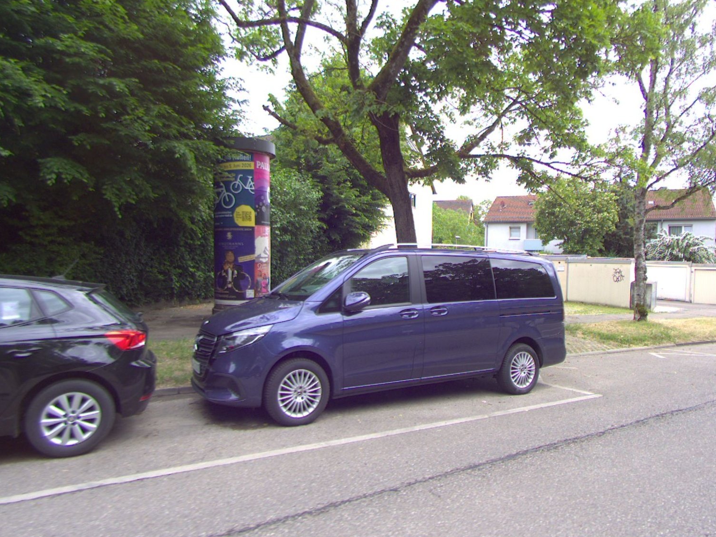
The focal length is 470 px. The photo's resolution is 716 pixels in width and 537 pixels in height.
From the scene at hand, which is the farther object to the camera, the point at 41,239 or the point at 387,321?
the point at 41,239

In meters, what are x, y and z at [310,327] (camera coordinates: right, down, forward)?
(-0.49, 0.58, 4.85)

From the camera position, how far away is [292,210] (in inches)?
677

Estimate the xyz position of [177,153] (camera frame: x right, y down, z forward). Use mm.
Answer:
(-3428, -2107, 9156)

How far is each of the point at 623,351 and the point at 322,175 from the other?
1495 cm

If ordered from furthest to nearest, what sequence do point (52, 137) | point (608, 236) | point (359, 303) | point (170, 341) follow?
point (608, 236) → point (52, 137) → point (170, 341) → point (359, 303)

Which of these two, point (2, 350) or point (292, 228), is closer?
point (2, 350)

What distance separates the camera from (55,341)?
12.9 ft

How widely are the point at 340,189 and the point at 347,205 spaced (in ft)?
2.45

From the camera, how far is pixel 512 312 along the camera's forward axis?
6.15 meters

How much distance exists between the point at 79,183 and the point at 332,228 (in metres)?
12.1

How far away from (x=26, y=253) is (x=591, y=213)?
37.0m

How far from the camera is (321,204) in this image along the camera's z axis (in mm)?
20772

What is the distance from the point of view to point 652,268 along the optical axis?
101 feet

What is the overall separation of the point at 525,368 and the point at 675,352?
19.8 ft

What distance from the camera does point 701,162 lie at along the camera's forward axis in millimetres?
12837

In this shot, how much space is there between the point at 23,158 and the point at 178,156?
275 centimetres

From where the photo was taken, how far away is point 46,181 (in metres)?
9.40

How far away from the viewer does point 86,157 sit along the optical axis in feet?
32.9

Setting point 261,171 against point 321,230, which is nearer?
point 261,171

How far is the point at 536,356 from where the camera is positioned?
6.46 metres

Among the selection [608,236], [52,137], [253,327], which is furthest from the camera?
[608,236]

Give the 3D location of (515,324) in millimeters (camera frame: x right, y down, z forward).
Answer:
(2150, 736, 6293)
